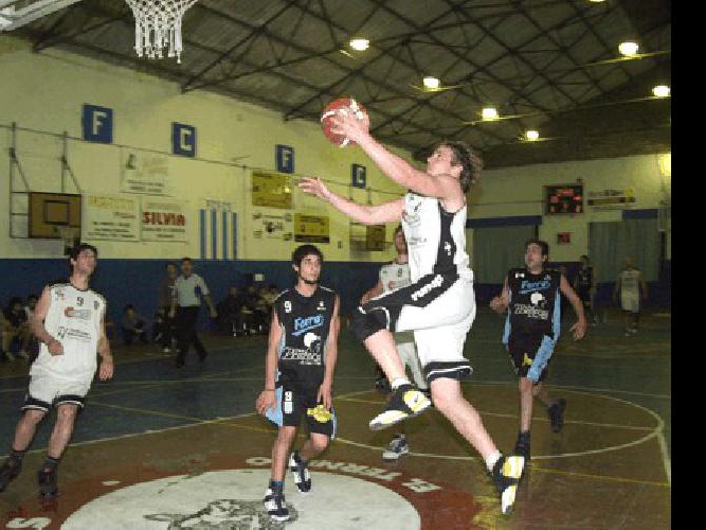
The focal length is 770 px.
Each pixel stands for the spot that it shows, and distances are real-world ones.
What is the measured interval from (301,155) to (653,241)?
595 inches

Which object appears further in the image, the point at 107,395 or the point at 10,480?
the point at 107,395

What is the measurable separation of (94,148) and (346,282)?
12.8 meters

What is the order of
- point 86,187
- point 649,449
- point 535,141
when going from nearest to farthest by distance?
point 649,449 → point 86,187 → point 535,141

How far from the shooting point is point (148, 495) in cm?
570

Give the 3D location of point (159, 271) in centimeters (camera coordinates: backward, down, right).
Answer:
(-2067, 19, -530)

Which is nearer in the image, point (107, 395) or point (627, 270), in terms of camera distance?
point (107, 395)

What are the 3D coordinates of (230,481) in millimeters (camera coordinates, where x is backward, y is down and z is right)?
(-6172, 1758, -994)

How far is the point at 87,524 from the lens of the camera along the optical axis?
5.01 meters

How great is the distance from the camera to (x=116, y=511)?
529cm

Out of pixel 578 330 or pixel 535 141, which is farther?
pixel 535 141

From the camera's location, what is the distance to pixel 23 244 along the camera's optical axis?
17.3 meters

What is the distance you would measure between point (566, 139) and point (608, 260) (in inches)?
205

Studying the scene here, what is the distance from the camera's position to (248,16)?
19.4 meters

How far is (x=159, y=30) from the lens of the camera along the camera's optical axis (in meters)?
10.1

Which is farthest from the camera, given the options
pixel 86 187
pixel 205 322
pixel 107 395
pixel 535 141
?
pixel 535 141

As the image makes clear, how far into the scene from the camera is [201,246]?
73.1 feet

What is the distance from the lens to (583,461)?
712cm

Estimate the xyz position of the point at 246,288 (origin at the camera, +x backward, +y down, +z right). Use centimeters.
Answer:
(-2309, 72, -323)

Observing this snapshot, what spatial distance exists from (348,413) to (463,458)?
8.66 feet

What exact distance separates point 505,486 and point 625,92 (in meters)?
30.4

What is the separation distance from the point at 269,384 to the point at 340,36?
58.1ft

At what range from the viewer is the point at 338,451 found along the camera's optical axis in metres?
7.48
